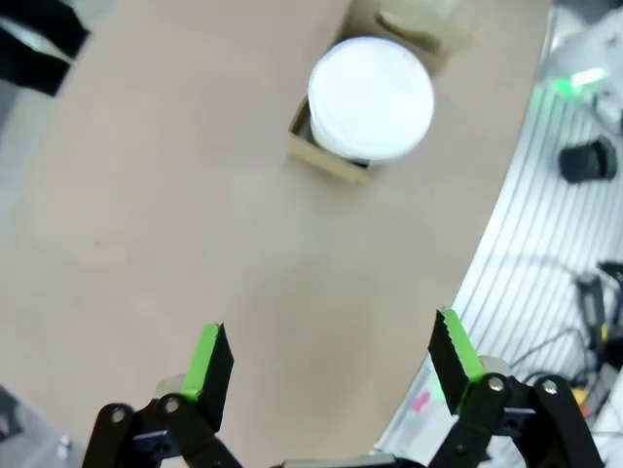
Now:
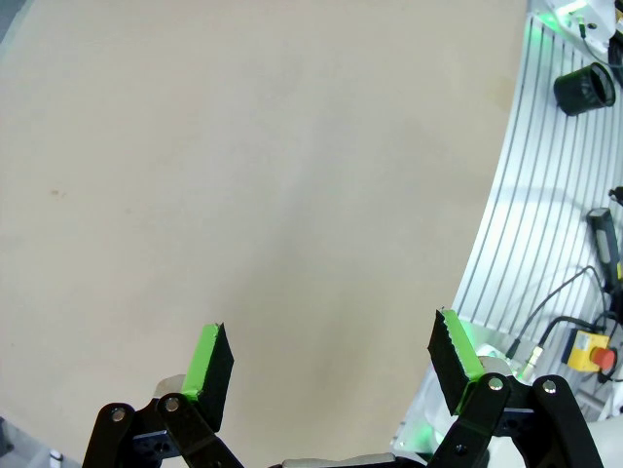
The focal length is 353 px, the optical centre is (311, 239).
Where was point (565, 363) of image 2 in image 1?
hidden
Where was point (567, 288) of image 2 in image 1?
[549, 345]
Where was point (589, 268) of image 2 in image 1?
[573, 329]
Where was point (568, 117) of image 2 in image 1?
[569, 186]
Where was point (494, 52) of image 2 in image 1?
[492, 137]
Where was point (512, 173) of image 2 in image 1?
[505, 238]
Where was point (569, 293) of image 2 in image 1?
[551, 350]
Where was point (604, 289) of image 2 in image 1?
[587, 347]
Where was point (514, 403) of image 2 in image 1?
on the gripper
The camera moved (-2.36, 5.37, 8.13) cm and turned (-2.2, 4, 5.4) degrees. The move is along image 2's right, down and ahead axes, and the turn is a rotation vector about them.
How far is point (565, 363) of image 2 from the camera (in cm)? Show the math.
In image 1: hidden, so can't triangulate
Depth ≈ 53.7 cm
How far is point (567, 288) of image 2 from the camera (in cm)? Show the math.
In image 1: (549, 345)
Lens distortion: too large to triangulate
Depth ≈ 53.4 cm
